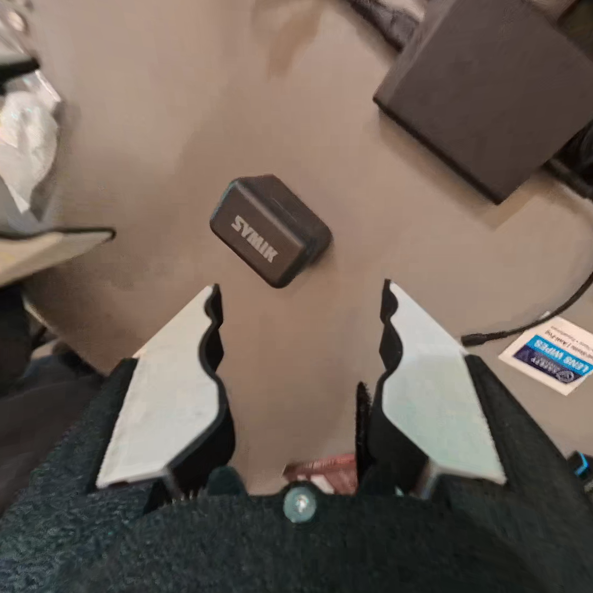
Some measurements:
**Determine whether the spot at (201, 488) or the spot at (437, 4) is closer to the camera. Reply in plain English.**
Pretty sure it's the spot at (201, 488).

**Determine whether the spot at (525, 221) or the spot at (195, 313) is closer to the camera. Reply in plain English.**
The spot at (195, 313) is closer.

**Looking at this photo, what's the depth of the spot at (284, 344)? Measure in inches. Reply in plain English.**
That's 12.6 inches.

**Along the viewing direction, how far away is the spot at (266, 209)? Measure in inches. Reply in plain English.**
About 7.9 inches from the camera.

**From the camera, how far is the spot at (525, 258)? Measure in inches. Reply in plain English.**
About 8.1 inches.

